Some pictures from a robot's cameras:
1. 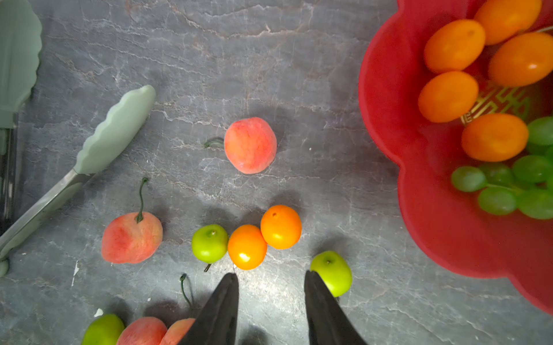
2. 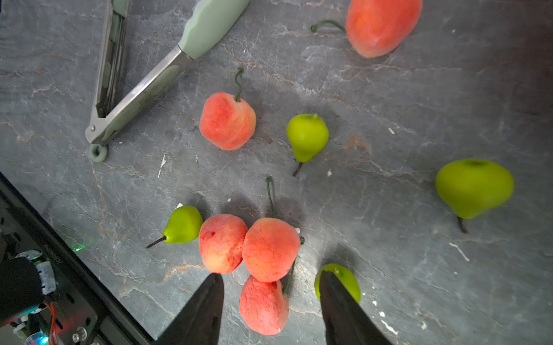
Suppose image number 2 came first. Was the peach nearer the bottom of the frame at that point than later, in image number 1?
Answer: yes
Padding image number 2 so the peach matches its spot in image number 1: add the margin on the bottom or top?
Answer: bottom
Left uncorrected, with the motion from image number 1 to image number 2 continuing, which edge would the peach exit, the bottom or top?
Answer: bottom
